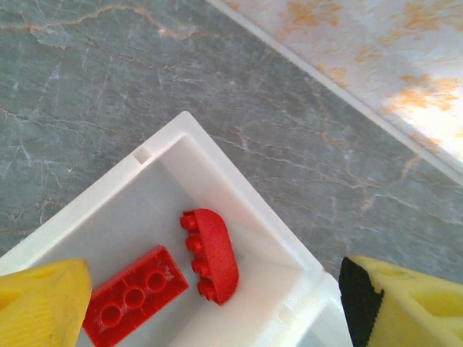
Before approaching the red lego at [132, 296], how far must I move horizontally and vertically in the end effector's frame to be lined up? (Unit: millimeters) left 49 millimeters, down 86 millimeters
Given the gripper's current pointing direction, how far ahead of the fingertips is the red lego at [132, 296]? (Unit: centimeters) 6.4 centimeters
